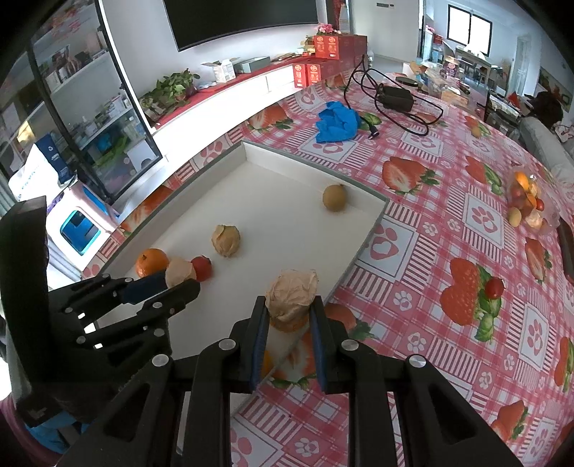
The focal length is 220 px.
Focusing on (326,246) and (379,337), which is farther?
(326,246)

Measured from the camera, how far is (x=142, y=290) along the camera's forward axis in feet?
0.491

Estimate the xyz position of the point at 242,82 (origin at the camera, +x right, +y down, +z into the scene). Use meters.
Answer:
(-0.381, -1.312, 1.408)

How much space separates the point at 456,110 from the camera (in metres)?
0.379

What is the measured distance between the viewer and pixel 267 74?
5.021 feet

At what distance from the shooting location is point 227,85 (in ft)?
4.378

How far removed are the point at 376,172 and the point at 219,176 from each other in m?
0.210

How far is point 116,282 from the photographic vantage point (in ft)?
0.448

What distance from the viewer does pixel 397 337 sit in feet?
0.524

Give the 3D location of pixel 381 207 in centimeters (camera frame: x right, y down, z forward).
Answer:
(9.1, -3.8, 20.3)

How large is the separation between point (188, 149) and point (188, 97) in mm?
445

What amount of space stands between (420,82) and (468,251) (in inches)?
37.24

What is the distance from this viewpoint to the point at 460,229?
20.6cm

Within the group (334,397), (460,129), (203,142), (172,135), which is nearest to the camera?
(334,397)

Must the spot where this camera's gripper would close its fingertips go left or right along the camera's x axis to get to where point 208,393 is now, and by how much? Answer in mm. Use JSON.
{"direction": "left", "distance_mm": 25}

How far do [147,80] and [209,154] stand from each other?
1556 millimetres

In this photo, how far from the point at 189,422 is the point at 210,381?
0.056 feet

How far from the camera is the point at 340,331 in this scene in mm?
88

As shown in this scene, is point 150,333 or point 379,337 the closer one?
point 150,333

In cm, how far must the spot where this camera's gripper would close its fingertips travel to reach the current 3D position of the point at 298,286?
2.9

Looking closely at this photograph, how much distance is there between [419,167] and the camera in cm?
26.7

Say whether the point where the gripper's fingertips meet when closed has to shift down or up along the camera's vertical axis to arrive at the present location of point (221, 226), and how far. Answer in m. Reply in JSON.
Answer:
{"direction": "up", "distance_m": 0.054}

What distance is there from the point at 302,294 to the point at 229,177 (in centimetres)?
23.0

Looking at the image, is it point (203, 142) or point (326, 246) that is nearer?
point (326, 246)

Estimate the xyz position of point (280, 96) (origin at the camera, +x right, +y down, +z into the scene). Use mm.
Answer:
(-89, -1398, 1737)

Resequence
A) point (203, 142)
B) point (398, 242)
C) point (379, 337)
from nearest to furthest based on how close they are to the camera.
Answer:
1. point (379, 337)
2. point (398, 242)
3. point (203, 142)

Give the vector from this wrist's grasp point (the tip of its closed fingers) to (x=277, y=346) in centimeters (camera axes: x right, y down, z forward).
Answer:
(-1.1, 4.5, 3.6)
